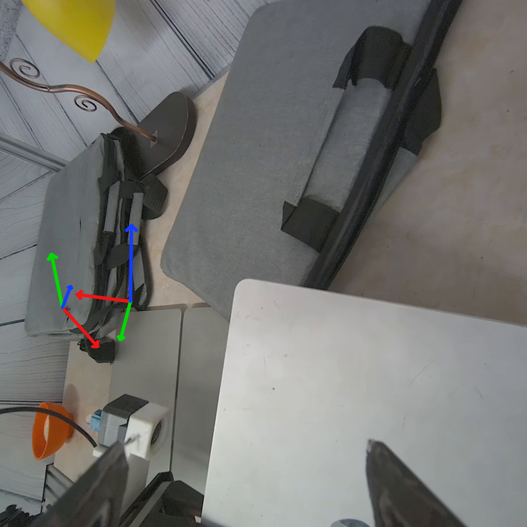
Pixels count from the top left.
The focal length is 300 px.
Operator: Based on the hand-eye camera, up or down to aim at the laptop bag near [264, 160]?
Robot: Needs to go up.
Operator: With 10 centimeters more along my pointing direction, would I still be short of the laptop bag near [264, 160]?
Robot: yes
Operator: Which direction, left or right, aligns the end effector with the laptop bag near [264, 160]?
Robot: I'd say right.
